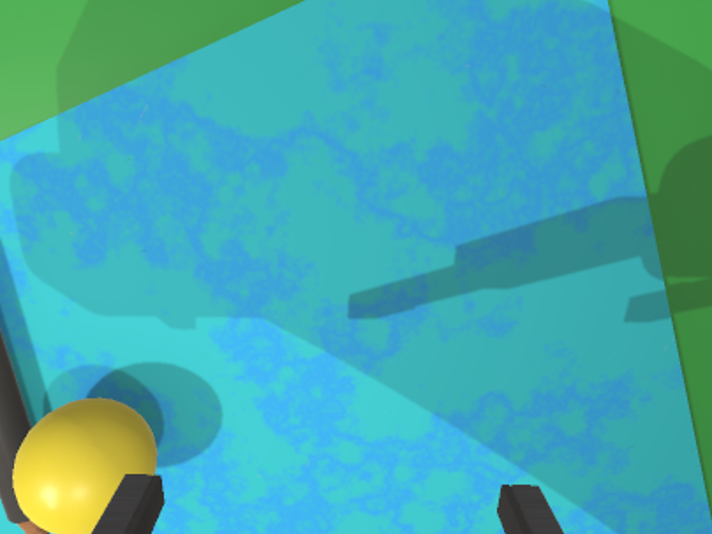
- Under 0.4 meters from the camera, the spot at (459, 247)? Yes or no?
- Yes
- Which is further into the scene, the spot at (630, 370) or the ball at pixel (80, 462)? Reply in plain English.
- Measured from the camera, the farther of the spot at (630, 370) and the ball at pixel (80, 462) is the spot at (630, 370).
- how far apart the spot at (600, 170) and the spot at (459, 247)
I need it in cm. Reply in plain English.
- In the real scene, the spot at (600, 170) and the spot at (459, 247) are separated by 5.6 centimeters, point to point.
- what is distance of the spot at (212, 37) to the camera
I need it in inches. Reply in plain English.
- From the lens, the spot at (212, 37) is about 6.5 inches away.
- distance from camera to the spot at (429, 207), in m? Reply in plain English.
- The range from the camera to the spot at (429, 207) is 0.183 meters.
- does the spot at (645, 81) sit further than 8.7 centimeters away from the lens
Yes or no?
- Yes
